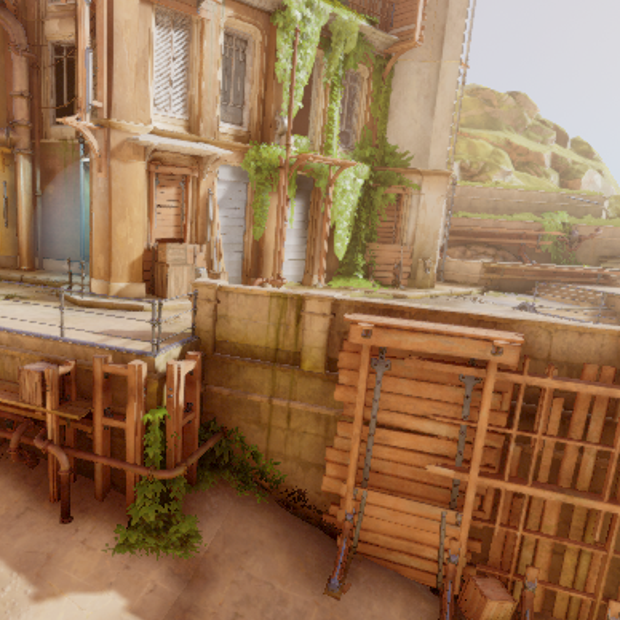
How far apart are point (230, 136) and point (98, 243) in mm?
5525

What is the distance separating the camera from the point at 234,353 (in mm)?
10387

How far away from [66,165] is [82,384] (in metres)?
10.9

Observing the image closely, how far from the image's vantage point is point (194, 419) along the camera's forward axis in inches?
374

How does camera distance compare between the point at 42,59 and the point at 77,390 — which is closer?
the point at 77,390

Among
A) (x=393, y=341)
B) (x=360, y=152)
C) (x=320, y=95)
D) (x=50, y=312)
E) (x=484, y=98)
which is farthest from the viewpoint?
(x=484, y=98)

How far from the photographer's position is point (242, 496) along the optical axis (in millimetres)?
10079

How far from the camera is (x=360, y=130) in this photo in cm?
1998

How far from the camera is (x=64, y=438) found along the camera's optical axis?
30.3 feet

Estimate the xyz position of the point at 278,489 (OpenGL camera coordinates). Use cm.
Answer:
(-68, -365, -1020)

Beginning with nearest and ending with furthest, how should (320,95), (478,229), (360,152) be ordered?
(320,95) → (360,152) → (478,229)

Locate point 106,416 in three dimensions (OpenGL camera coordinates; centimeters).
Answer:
(-369, -192, -874)

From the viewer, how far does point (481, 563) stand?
966 cm

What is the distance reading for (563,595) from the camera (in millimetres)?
9272

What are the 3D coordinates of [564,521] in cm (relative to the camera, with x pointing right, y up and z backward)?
(426, -363, -921)

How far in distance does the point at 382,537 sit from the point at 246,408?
11.6ft

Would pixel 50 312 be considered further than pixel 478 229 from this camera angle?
No

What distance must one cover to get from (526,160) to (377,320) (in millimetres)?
30924

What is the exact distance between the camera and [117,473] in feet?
30.0

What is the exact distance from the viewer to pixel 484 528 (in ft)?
31.3

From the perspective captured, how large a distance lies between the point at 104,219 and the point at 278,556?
929cm

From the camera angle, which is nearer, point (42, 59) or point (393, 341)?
point (393, 341)

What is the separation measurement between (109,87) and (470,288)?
15.9 m
